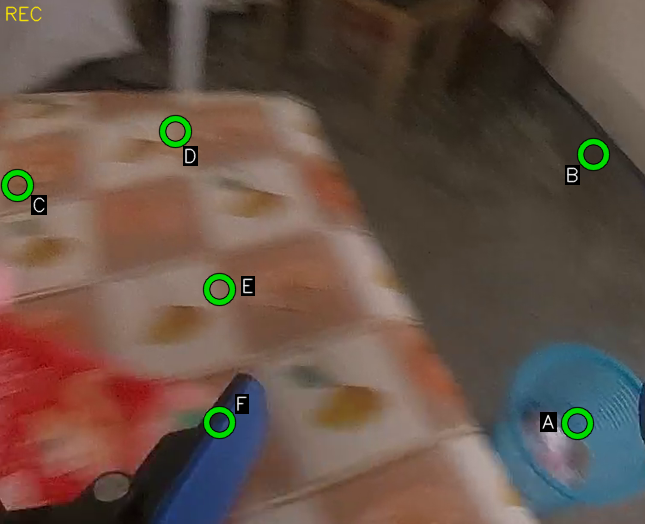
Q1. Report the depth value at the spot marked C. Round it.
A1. around 0.45 m

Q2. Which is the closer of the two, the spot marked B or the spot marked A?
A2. the spot marked A

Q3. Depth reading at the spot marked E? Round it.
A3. around 0.41 m

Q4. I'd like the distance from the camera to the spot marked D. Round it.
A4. around 0.52 m

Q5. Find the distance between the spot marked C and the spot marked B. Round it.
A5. around 1.54 m

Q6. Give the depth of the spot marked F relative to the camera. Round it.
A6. around 0.10 m

